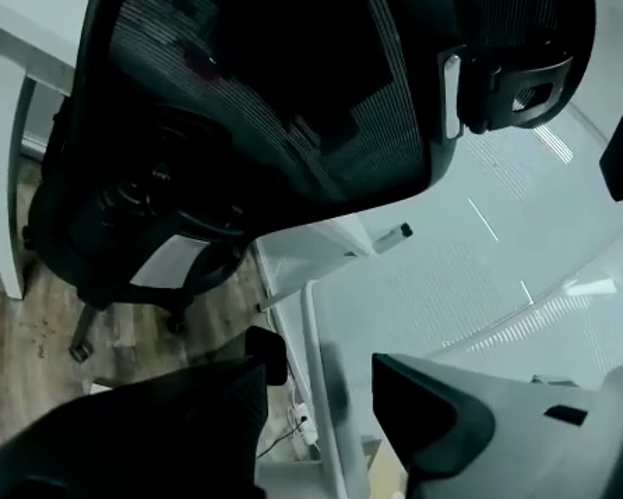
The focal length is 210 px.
In this picture, how far from the camera is the spot at pixel (229, 283)?
=> 1154 mm
In this picture, how far from the camera is the spot at pixel (254, 294)?
=> 1282 mm
In this picture, how far from the camera is the spot at pixel (366, 246)?
=> 853 mm
In this picture, how far from the camera is the spot at pixel (301, 341)?
=> 1210 mm
In this picture, how far from the camera is the spot at pixel (423, 206)?
=> 1000 mm
In this picture, how far from the camera is the spot at pixel (233, 334)?
=> 989 mm
From this vantage point, how far off is the spot at pixel (355, 208)?
=> 411 mm
How far apart, point to point, are the spot at pixel (355, 208) and the spot at pixel (254, 294)?
=> 1040 mm
